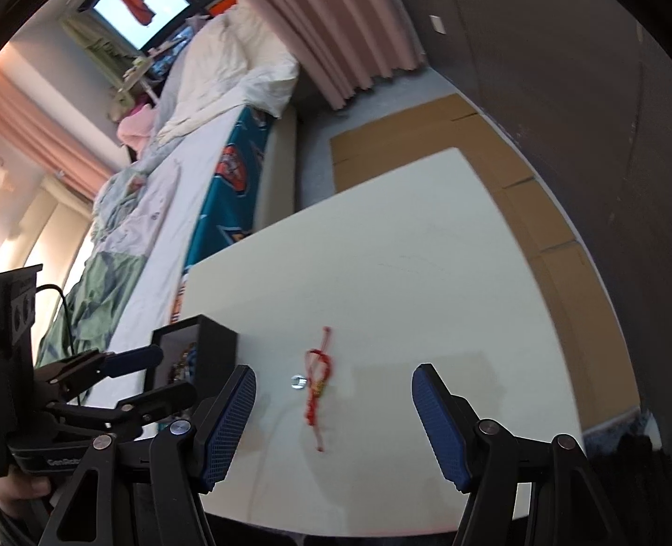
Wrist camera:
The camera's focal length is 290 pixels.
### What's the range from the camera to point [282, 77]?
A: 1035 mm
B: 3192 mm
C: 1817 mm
A

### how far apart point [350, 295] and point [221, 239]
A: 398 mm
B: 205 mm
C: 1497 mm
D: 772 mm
A

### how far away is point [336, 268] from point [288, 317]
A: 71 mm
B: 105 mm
A

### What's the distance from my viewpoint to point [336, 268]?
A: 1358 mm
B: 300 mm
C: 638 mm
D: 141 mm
B

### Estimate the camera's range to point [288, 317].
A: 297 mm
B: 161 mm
A

